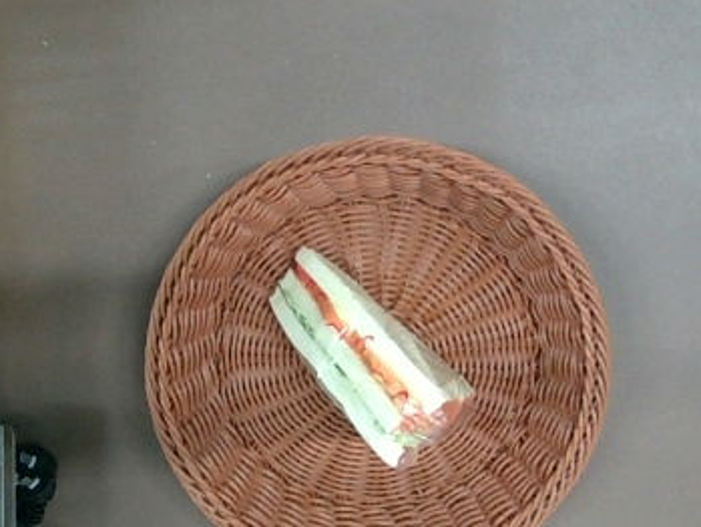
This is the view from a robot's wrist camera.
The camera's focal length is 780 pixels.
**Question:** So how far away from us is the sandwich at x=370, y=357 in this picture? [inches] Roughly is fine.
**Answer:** 17

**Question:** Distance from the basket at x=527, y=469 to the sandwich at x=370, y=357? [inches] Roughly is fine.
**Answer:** 6

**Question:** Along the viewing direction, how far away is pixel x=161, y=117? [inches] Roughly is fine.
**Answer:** 21

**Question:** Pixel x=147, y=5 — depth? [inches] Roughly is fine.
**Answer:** 20

